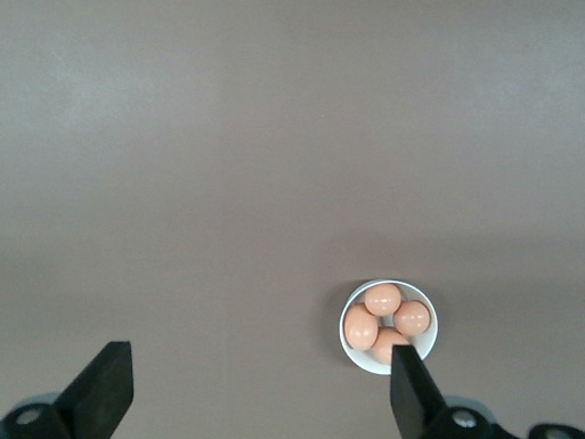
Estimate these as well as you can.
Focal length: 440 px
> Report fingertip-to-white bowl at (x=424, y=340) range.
Around 0.430 metres.
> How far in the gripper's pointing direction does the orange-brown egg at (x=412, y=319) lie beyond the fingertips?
Around 0.350 metres.
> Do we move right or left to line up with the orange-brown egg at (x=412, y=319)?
Right.
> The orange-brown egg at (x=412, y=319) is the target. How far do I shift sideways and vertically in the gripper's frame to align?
0.155 metres right / 0.134 metres down.
